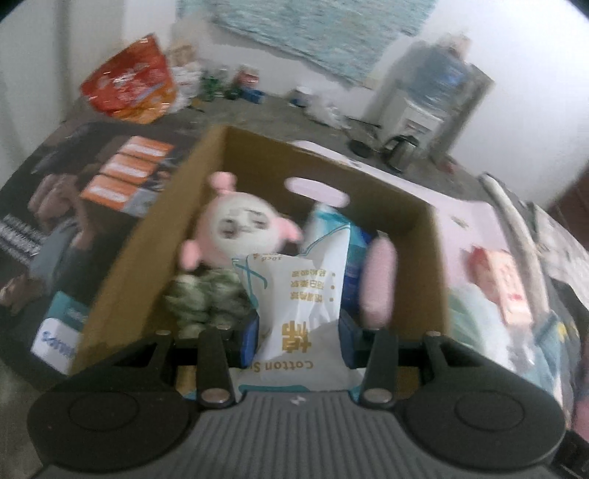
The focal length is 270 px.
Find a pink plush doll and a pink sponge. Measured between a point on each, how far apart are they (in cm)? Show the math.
Pink plush doll: pixel (238, 225), depth ≈ 27.0 cm
Pink sponge: pixel (377, 282), depth ≈ 28.2 cm
Gap across the image ≈ 15.6 cm
Depth gap = 28.2 − 27.0 = 1.2 cm
Total distance = √(gap across the image² + depth gap²) = √(15.6² + 1.2²) = 15.6 cm
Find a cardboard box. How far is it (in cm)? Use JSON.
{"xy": [127, 311], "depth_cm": 18.4}
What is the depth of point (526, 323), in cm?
38.2
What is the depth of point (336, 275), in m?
0.140
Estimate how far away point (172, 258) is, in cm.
26.6
